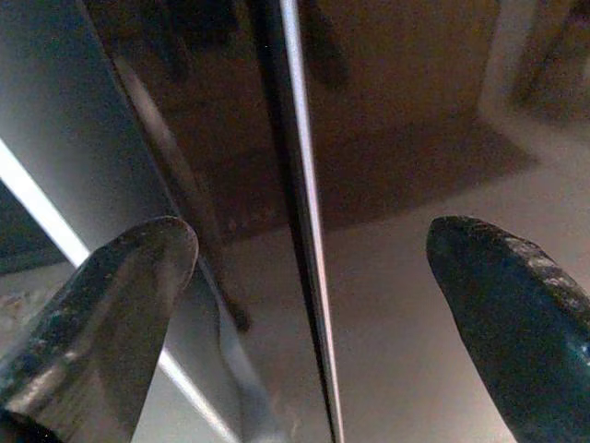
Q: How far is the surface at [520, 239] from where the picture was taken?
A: In this image, the depth of the surface at [520, 239] is roughly 8.0 centimeters.
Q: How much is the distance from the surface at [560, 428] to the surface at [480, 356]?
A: The vector from the surface at [560, 428] to the surface at [480, 356] has a length of 1.9 centimeters.
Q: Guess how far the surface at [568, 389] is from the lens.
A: From the look of it, the surface at [568, 389] is 6.4 centimeters from the camera.
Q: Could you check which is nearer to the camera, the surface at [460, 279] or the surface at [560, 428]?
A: Of the surface at [460, 279] and the surface at [560, 428], nearest the camera position is the surface at [560, 428].
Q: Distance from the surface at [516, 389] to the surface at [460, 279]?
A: Straight-line distance, the surface at [460, 279] to the surface at [516, 389]: 2.4 centimeters.
